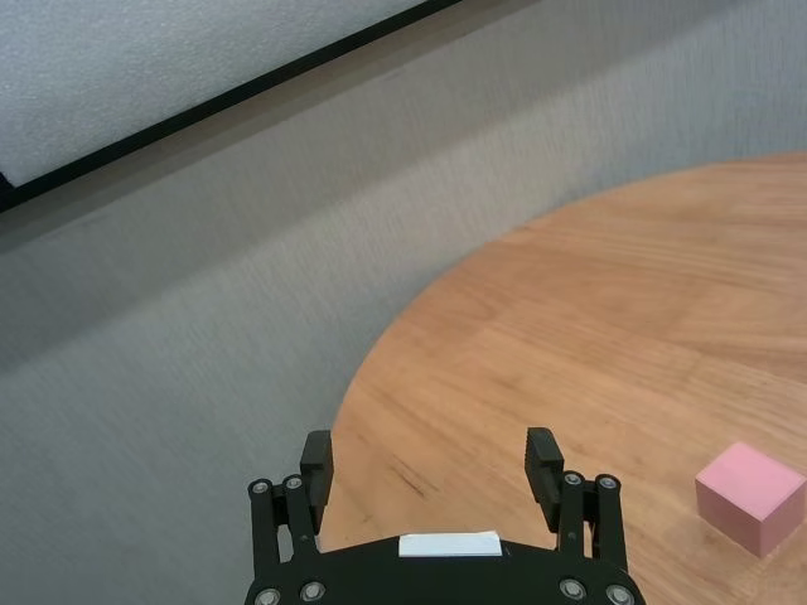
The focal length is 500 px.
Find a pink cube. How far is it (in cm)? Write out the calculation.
Location: (749, 494)
Edge pixels: (725, 534), (775, 461)
Span in the image = sqrt((775 - 725)^2 + (534 - 461)^2) = 88 px
Physical span: about 4.1 cm
Depth = focal length * physical span / span in the image = 500 * 4.1 / 88 = 23.3 cm
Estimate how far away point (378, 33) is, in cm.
42.1
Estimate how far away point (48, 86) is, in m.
0.36
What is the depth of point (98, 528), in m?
0.53
